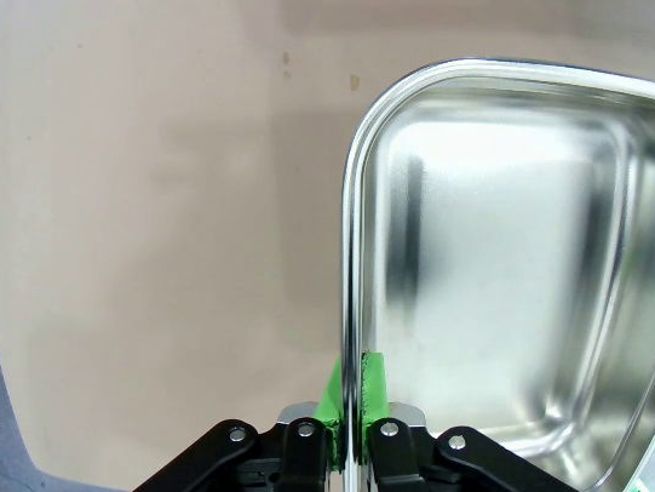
[request] What distance is the spot at (242, 184) from the camera at (mm)? Answer in JSON.
[reply] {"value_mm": 348}
[request] closest to cam between the spot at (29, 434) and the spot at (26, 472)? Answer in JSON.
[reply] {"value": "spot at (29, 434)"}
[request] Distance of the spot at (32, 43) from the lens (mm)? Answer in JSON.
[reply] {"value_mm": 315}
[request] distance between the spot at (32, 43) and the spot at (372, 85) (mm)? Answer in JSON.
[reply] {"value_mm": 322}
[request] Estimate the distance between the camera and the spot at (22, 17). (in mm) Answer in JSON.
[reply] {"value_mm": 309}
[request] the depth at the spot at (188, 222) (mm)? Answer in JSON.
[reply] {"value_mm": 351}
